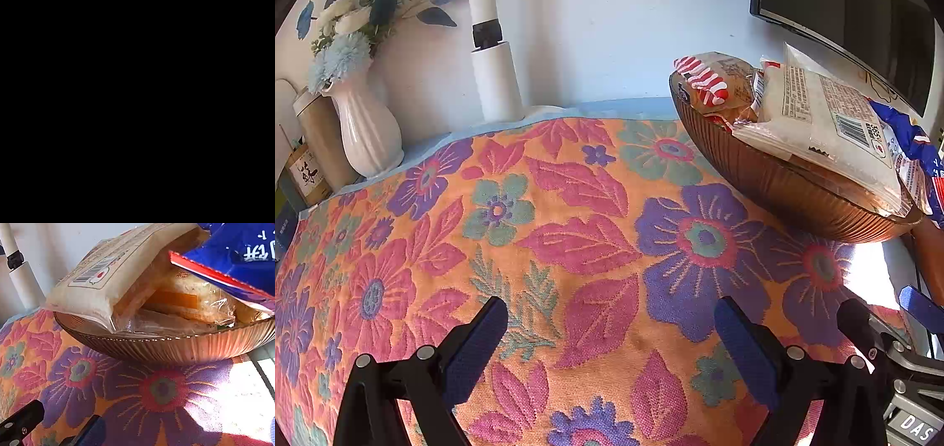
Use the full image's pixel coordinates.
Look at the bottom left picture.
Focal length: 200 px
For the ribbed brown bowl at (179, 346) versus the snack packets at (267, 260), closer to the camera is the snack packets.
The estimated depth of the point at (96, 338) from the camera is 11.0 centimetres.
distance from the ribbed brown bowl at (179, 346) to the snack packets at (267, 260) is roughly 5.8 centimetres
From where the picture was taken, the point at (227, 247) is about 7.5 centimetres away.
